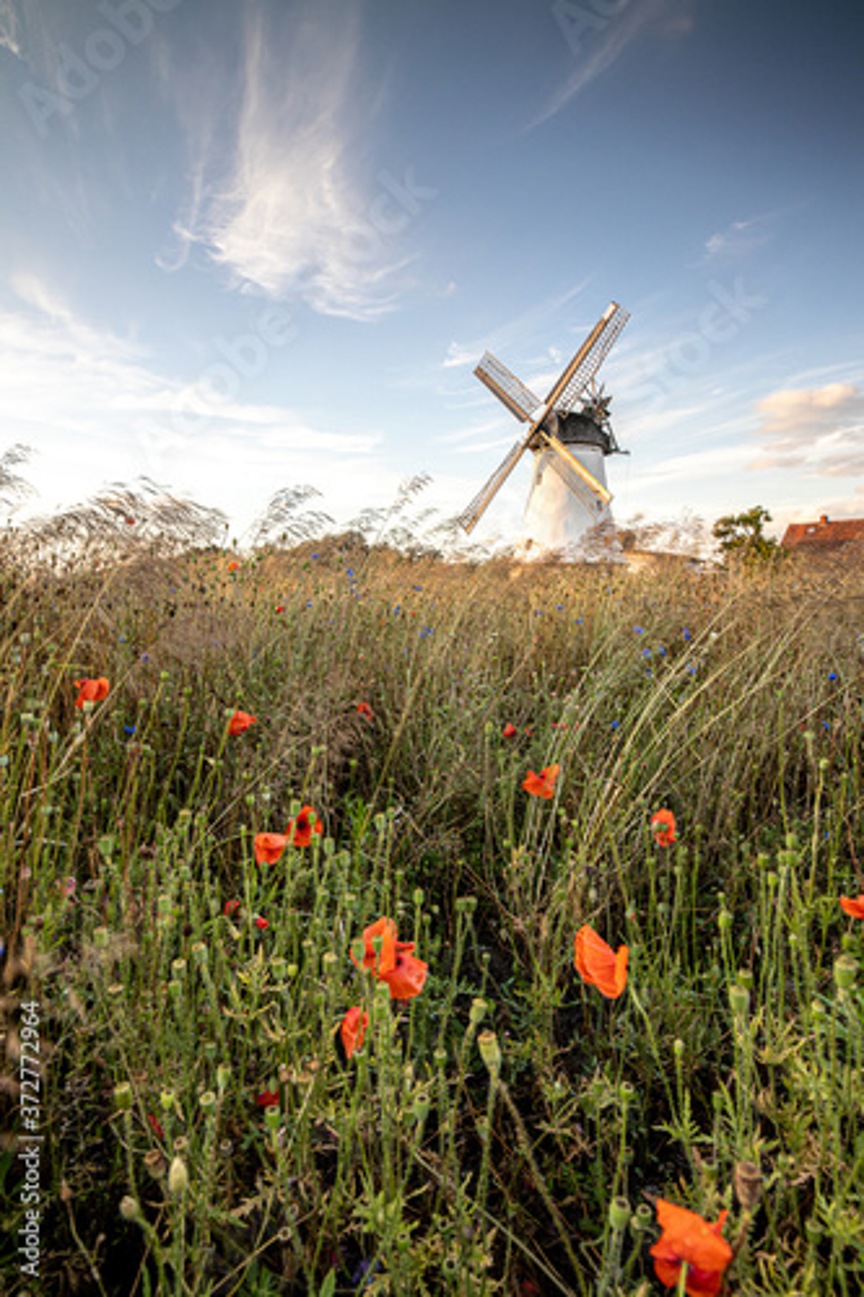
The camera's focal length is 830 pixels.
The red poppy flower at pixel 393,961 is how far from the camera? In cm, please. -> 75.2cm or so.
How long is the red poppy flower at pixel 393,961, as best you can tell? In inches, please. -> It's 3.0in long.
